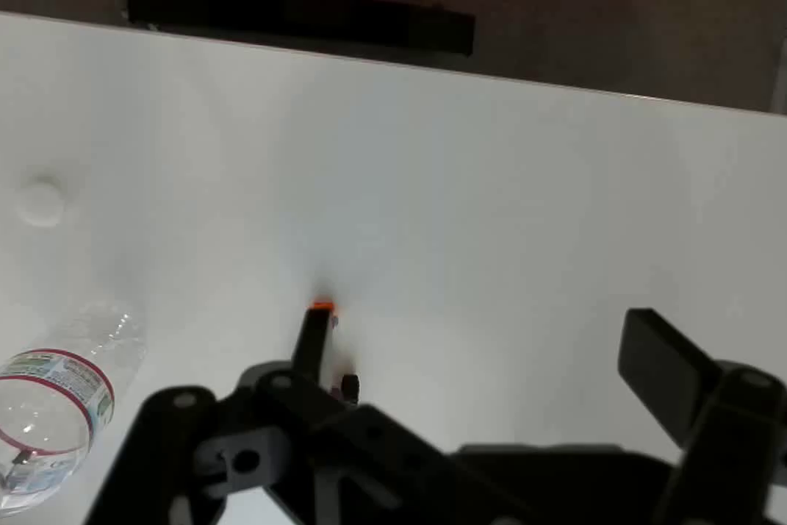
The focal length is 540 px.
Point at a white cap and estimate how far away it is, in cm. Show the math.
Position in the image: (41, 204)
Edges: (37, 227), (47, 177)
Span in pixels = √((47 - 37)² + (227 - 177)²) = 51 px
Real span ≈ 3.5 cm
Distance = focal length · real span / span in pixels = 540 · 3.5 / 51 = 37.1 cm
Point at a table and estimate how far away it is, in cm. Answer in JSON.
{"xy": [461, 214], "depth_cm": 41.8}
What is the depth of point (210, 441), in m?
0.10
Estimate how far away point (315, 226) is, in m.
0.40
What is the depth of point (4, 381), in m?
0.26
